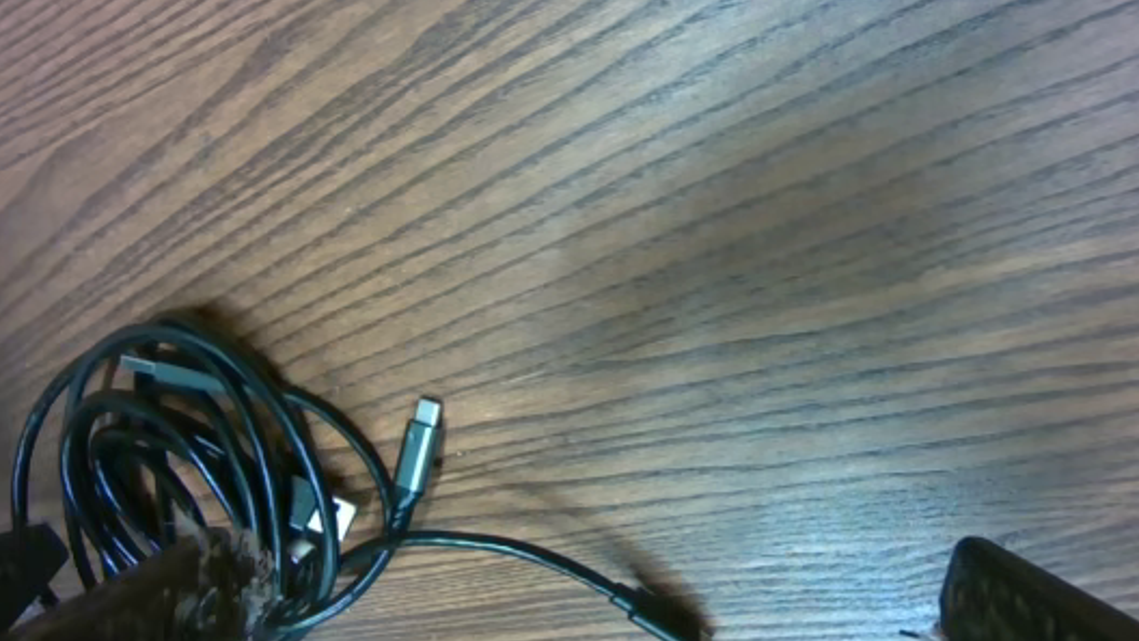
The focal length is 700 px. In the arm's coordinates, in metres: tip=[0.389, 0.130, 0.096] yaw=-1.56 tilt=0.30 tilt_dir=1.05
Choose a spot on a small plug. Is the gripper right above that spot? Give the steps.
Small plug: pixel (667, 629)
Spot straight below the gripper: (705, 339)
Error right in the picture ≈ -0.007 m
Error up in the picture ≈ -0.091 m
Picture right, in the arm's axes = (cos(yaw), sin(yaw)) = (cos(-1.56), sin(-1.56)) = (0.011, -1.000)
Picture up, in the arm's axes = (-sin(yaw), cos(yaw)) = (1.000, 0.011)
Move = error right · picture right + error up · picture up = -0.007 · (0.011, -1.000) + (-0.091) · (1.000, 0.011) = (-0.091, 0.006) m
Goal = tip + move = (0.389, 0.130) + (-0.091, 0.006) = (0.298, 0.136) m
Length of the move = √((-0.091)² + 0.006²) = 0.091 m
Lined up (within 0.02 m)? 0.091 ≥ 0.02, so no
